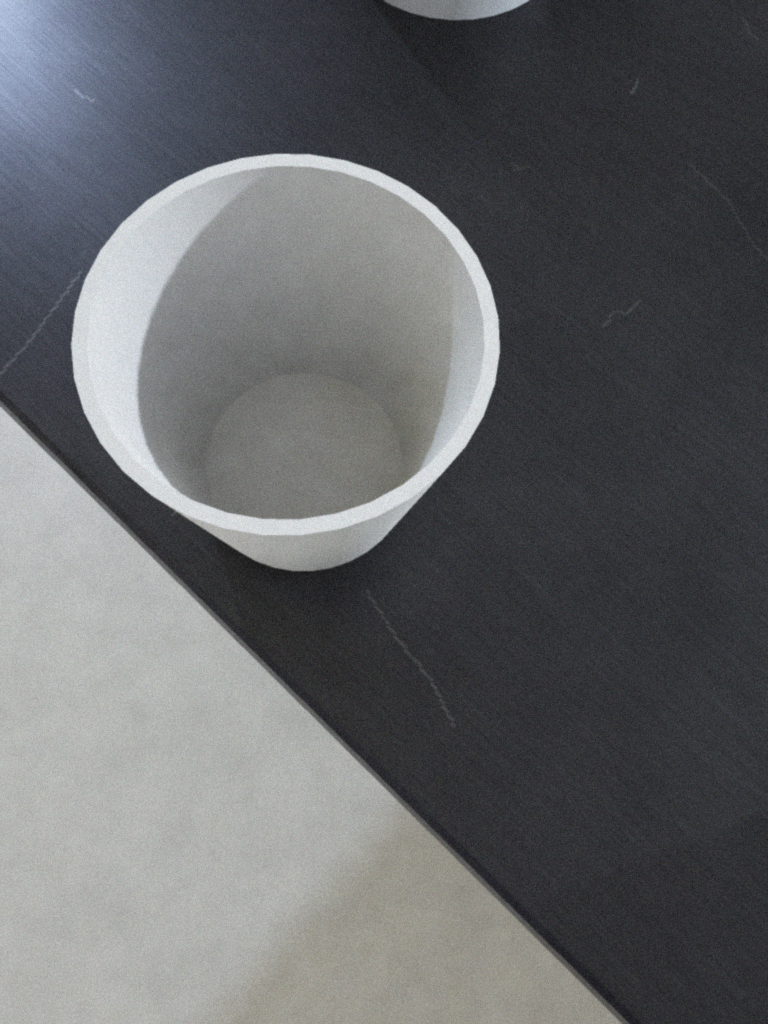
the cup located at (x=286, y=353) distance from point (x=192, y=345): 31 mm
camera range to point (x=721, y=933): 223 mm
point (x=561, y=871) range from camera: 226 mm
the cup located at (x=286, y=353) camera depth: 252 mm
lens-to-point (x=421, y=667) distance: 240 mm
